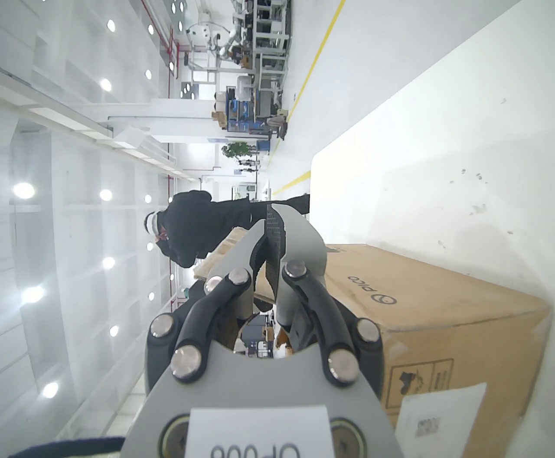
The point at column 86, row 95 appears at a camera distance of 408 cm.
Along the optical axis, the point at column 277, row 94 is offset behind the box at pixel column 433, row 302 by 499 cm.
A straight line from the point at column 86, row 95 to the box at pixel column 433, row 302 would be 616 cm long.
From where the picture was taken, the point at column 359, row 239 is about 45 cm away.
